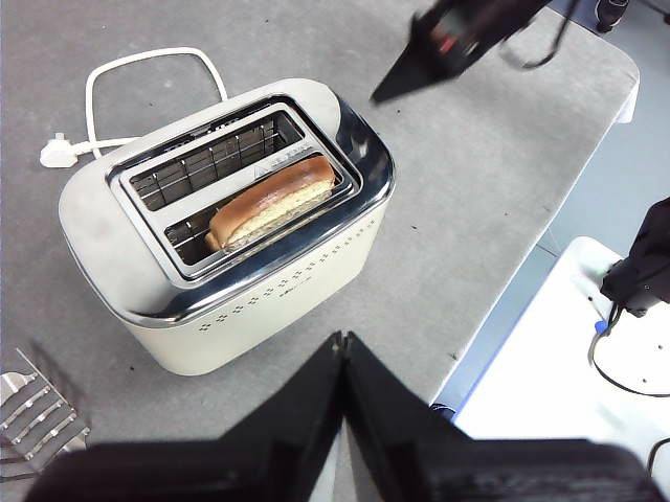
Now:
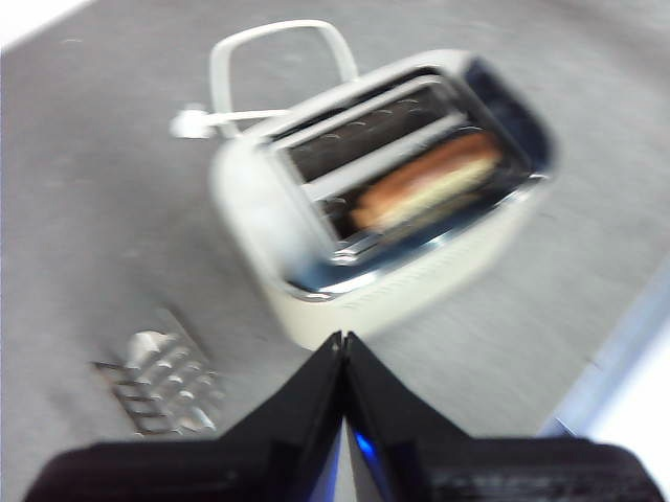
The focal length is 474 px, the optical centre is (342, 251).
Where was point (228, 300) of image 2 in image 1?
[98, 333]
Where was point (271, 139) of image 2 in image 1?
[120, 168]
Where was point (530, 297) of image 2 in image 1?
[399, 303]
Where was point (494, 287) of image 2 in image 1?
[367, 296]
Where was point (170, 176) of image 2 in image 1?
[30, 207]
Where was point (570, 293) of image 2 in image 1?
[434, 297]
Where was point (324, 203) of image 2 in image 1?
[173, 228]
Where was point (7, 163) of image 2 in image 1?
out of view
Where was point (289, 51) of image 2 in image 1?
[159, 77]
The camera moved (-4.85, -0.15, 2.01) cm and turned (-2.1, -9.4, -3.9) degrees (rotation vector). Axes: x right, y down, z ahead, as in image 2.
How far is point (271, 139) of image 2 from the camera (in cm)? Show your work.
Match in image 1: (120, 168)
Lens distortion: small
With the camera's turn undone = (120, 168) rotated by (2.1, 9.4, 3.9) degrees = (214, 144)
Shift in x = 214 - 271 = -57 px
Pixels from centre = 214 - 342 = -128 px
Depth = (focal length * move right - pixels from centre * move ahead) / shift = (474 * (-4.85) - (-128) * 2.01) / (-57) = (-2298.9 - (-257.28)) / (-57) = -2041.62 / (-57) = 35.8 cm
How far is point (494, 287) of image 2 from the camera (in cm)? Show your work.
Match in image 1: (367, 296)
Lens distortion: small
With the camera's turn undone = (367, 296) rotated by (2.1, 9.4, 3.9) degrees = (444, 284)
Shift in x = 444 - 494 = -50 px
Pixels from centre = 444 - 342 = 102 px
Depth = (focal length * move right - pixels from centre * move ahead) / shift = (474 * (-4.85) - 102 * 2.01) / (-50) = (-2298.9 - 205.02) / (-50) = -2503.92 / (-50) = 50.1 cm
